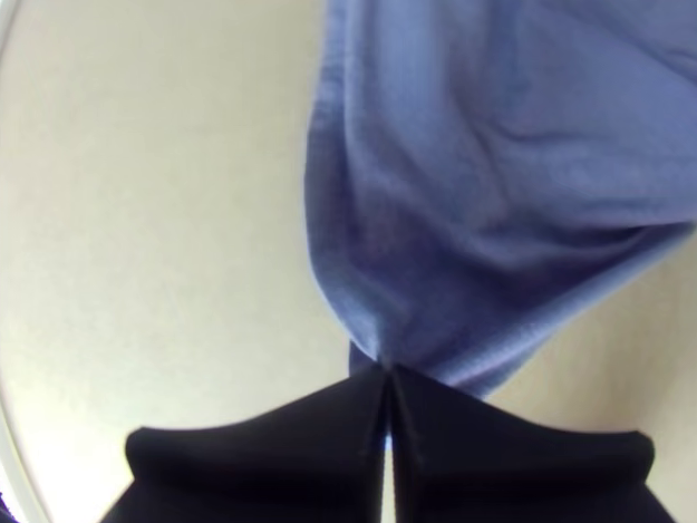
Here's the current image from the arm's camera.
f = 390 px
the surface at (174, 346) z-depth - 16.6 centimetres
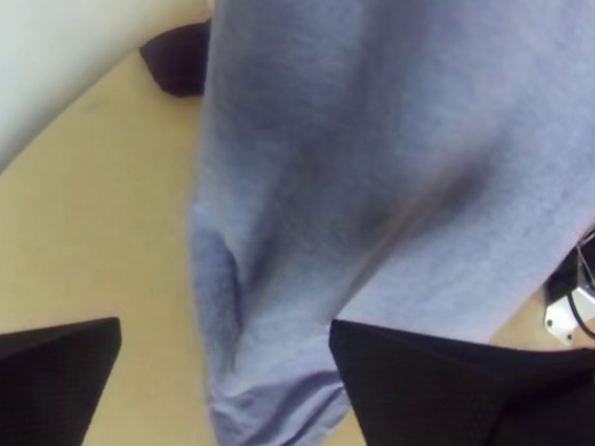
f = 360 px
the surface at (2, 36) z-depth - 37.3 centimetres
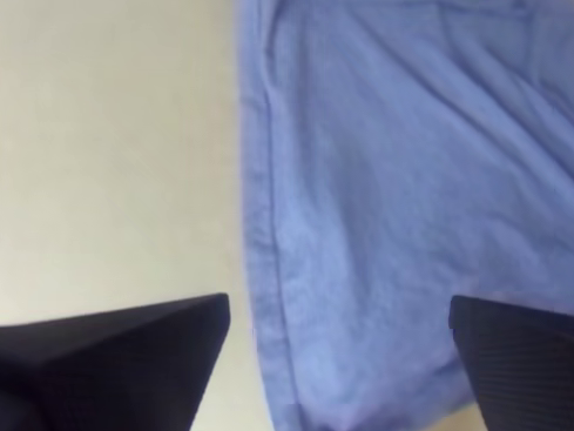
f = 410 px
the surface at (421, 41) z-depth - 35.0 centimetres
